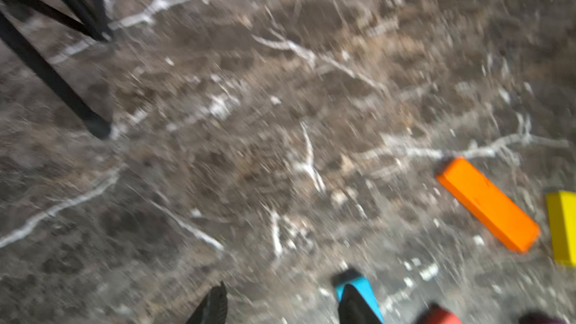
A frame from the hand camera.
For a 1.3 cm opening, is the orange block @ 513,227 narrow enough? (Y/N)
N
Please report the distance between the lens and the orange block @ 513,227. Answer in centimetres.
21.3 cm
